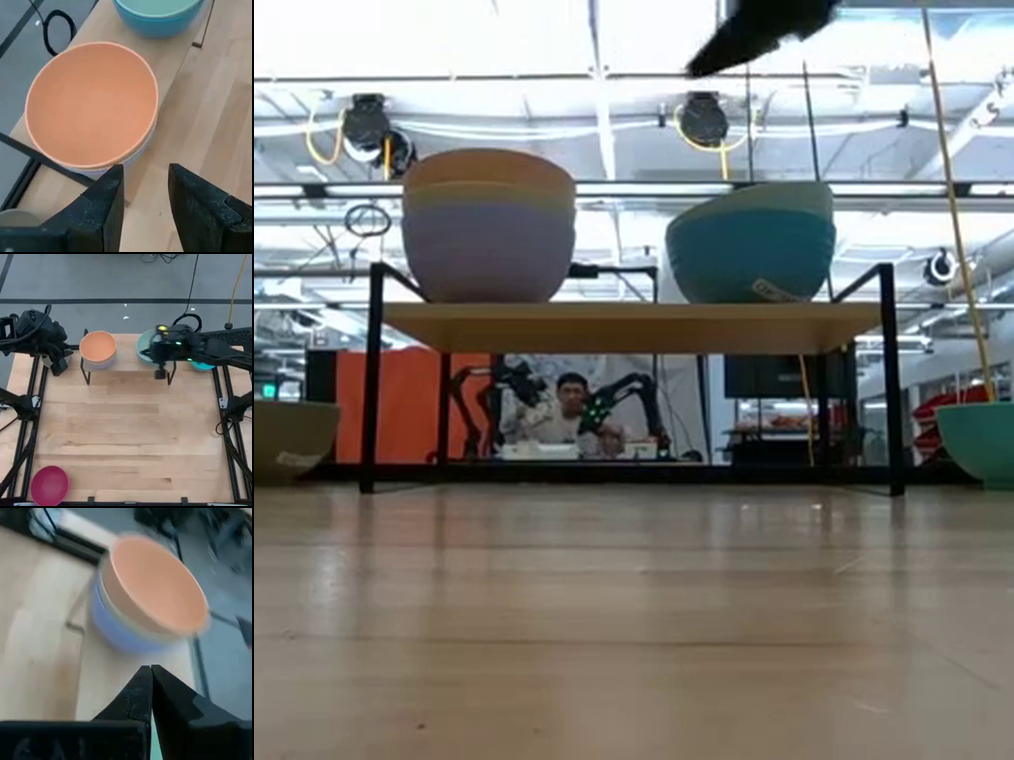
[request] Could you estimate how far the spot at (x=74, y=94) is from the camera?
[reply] 0.314 metres
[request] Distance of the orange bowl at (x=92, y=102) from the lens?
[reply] 0.319 metres
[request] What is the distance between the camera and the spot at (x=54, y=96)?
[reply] 0.300 metres
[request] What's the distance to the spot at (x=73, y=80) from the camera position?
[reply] 0.311 metres
